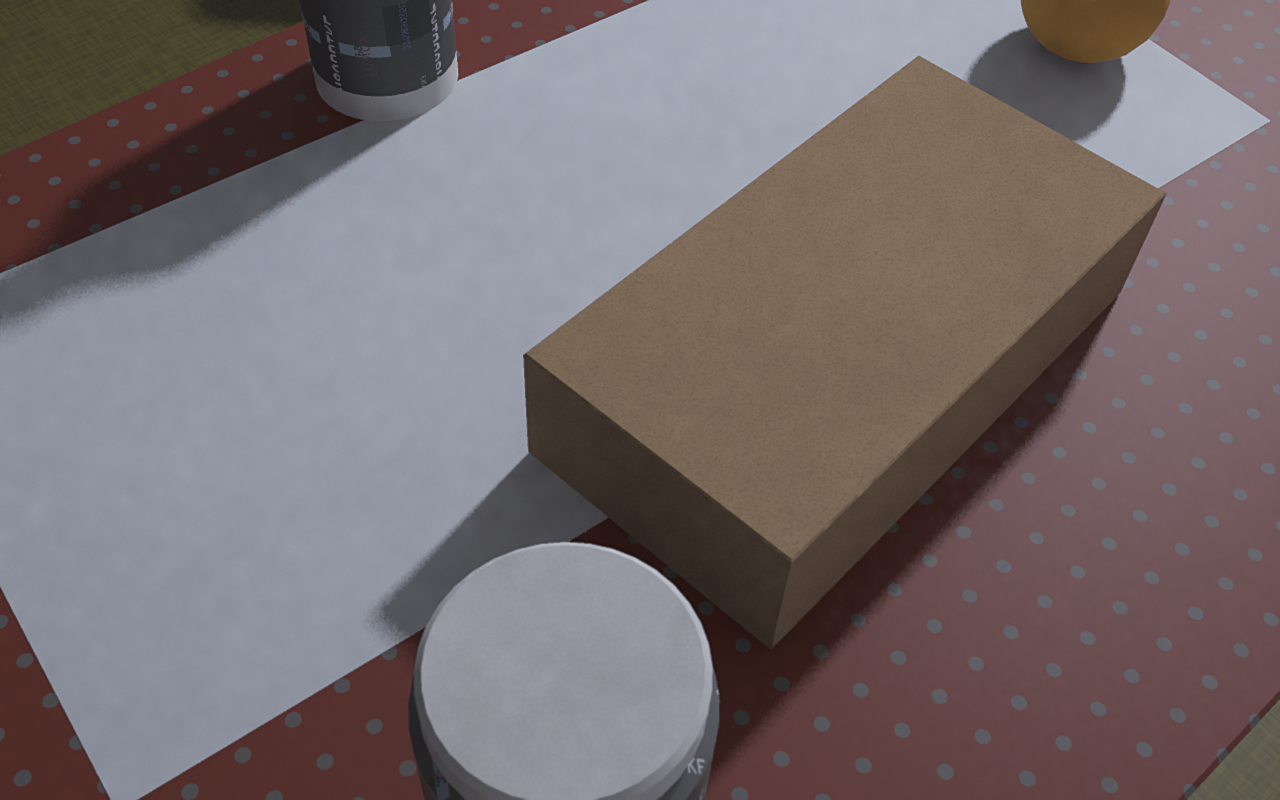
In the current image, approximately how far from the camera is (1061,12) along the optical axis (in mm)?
653

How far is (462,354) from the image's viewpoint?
0.558 m

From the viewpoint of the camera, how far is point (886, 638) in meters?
0.484

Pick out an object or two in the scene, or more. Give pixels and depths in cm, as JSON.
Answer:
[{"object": "box", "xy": [833, 339], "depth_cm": 49.0}]

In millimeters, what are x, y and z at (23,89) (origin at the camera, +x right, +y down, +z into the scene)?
(-777, -392, 1704)

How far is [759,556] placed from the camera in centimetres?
44.5

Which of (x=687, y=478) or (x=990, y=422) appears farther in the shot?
(x=990, y=422)

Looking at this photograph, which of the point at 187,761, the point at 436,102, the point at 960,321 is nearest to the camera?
the point at 187,761

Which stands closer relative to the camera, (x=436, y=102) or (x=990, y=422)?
(x=990, y=422)

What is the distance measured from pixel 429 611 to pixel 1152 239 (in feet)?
1.202

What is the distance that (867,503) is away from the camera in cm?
46.3

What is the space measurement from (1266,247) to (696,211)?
0.259 meters

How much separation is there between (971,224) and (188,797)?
0.352 meters

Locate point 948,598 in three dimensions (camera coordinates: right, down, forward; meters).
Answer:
(0.113, 0.073, 0.495)

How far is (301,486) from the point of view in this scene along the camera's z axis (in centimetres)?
51.5

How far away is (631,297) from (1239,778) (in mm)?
955

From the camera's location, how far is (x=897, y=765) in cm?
45.5

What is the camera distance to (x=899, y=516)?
513 millimetres
